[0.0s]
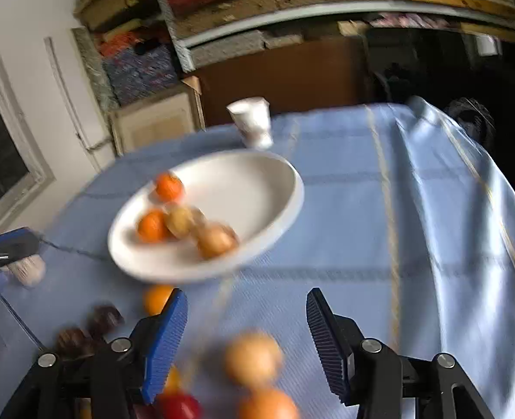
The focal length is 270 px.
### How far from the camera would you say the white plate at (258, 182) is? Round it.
about 38cm

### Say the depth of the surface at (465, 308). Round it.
about 16cm

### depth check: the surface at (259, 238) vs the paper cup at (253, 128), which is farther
the paper cup at (253, 128)

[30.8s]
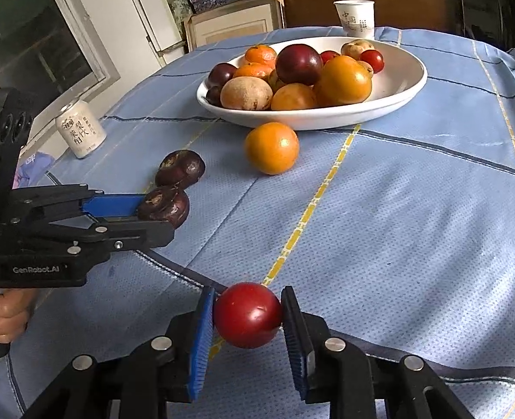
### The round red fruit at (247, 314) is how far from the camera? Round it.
about 10cm

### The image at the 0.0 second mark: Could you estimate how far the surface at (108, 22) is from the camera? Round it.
about 119cm

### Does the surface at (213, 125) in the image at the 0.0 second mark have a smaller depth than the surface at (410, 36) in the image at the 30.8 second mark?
no

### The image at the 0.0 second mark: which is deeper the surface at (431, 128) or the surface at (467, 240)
the surface at (431, 128)

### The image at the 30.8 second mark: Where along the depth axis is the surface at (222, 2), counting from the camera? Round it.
about 124cm

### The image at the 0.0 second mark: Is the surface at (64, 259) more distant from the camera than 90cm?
no

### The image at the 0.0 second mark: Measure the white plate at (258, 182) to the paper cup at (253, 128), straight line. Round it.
about 15cm

